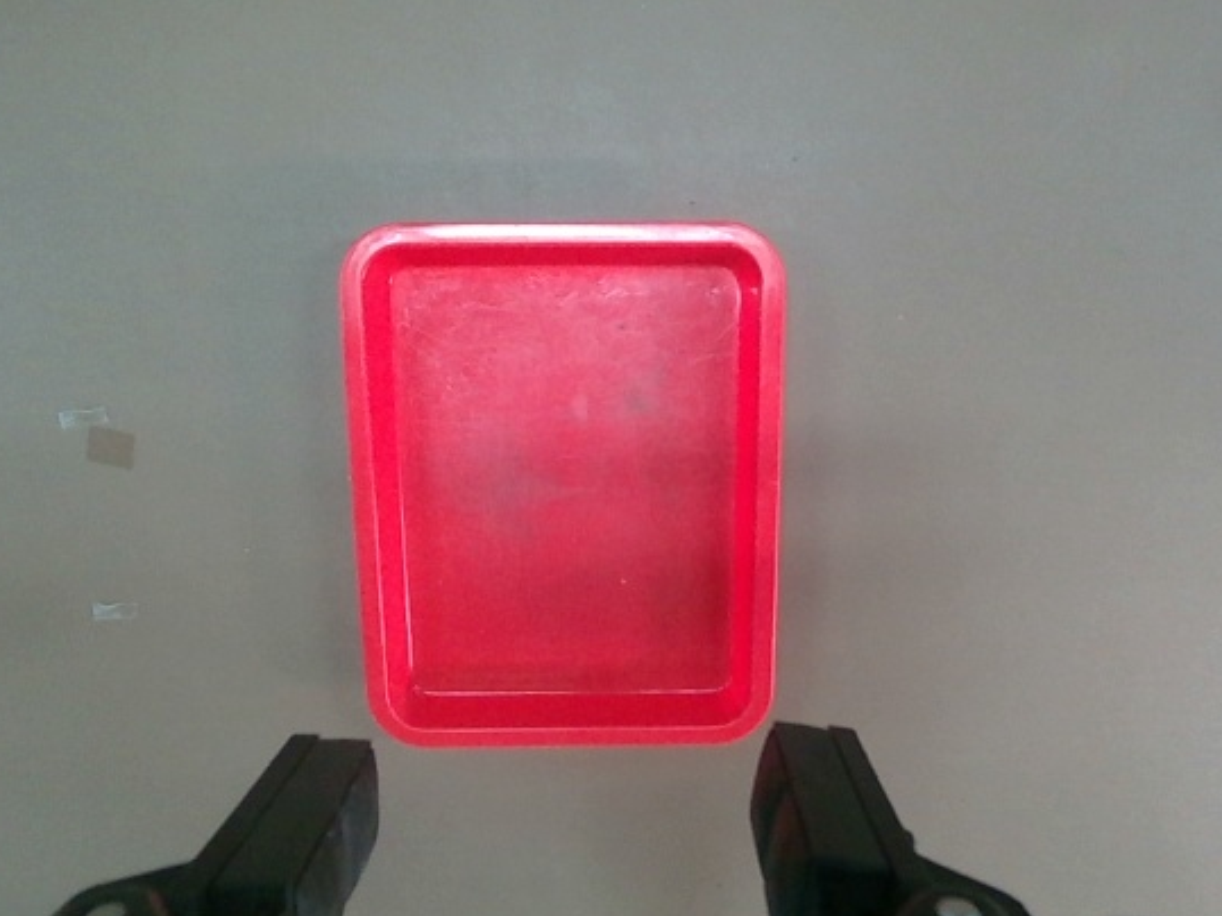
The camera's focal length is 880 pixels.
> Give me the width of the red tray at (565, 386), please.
Approximately 26.4 cm.
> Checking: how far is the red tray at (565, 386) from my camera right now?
It's about 55.8 cm away.
